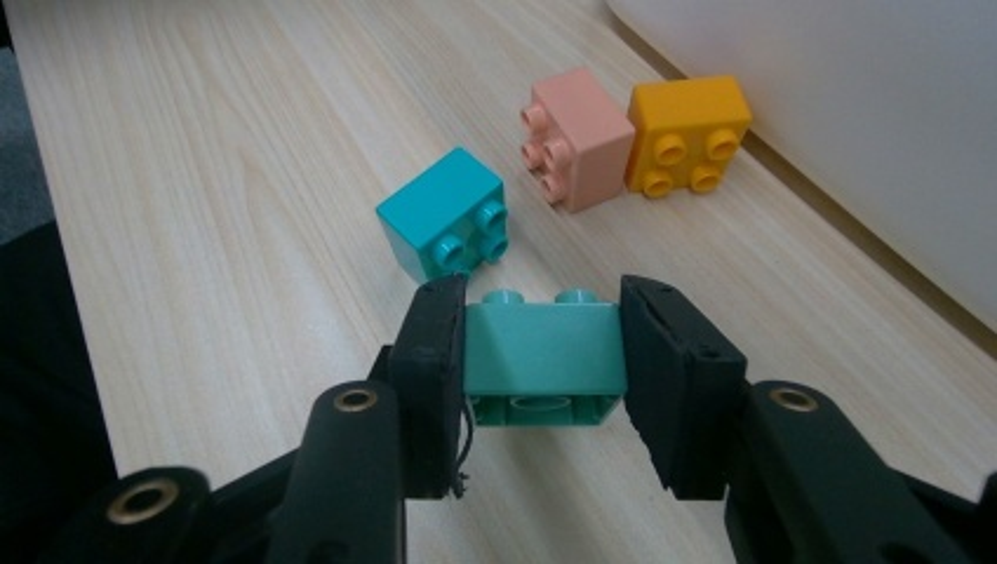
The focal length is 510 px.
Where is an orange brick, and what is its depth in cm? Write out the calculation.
Pixel: (687, 132)
Opposite edges: (682, 82), (693, 192)
Apparent size = sqrt((693 - 682)**2 + (192 - 82)**2) = 111 px
Actual size ~ 3.5 cm
Distance = focal length * actual size / apparent size = 510 * 3.5 / 111 = 16.1 cm
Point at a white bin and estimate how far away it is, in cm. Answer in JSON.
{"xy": [850, 106], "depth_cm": 13.6}
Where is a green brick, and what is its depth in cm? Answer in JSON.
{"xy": [542, 353], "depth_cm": 9.6}
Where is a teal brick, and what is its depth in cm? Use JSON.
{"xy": [450, 224], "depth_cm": 13.8}
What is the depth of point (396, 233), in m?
0.14
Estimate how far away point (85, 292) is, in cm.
16.7
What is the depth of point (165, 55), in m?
0.22
